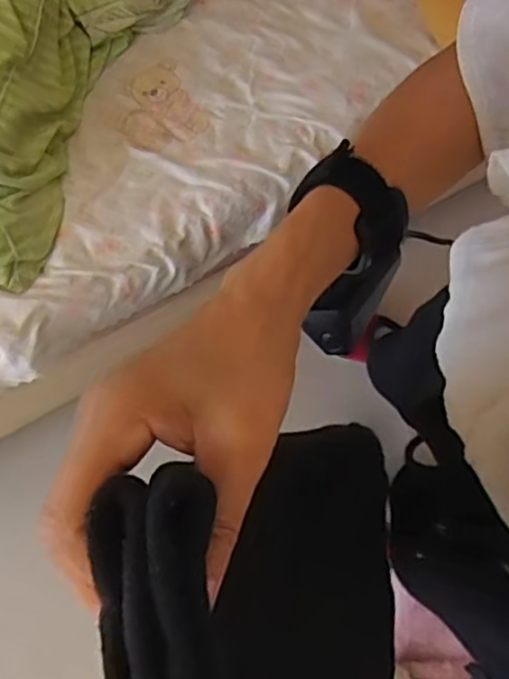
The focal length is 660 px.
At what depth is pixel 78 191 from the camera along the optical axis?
2.838 feet

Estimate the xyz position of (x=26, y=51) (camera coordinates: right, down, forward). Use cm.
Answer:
(-30.3, -37.9, 82.3)

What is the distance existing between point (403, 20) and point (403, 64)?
75 millimetres

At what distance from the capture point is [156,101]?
894mm

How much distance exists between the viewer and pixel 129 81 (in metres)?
0.91

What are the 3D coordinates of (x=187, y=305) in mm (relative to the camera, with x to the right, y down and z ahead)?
(-106, -60, 1073)

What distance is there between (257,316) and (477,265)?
21.9 centimetres

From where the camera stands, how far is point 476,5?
0.31 m

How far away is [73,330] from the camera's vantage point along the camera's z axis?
2.843 ft

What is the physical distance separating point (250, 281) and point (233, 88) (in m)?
0.71

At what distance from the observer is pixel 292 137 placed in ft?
2.81

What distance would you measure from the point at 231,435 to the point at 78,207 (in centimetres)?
69.2

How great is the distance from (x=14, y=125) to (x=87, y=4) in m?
0.21

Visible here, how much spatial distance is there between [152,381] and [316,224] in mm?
98

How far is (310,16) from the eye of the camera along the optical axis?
2.948 ft

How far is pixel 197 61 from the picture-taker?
90.5 cm

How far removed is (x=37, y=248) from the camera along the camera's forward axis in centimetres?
83.7

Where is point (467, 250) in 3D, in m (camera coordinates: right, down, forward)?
(0.142, -0.060, 0.435)
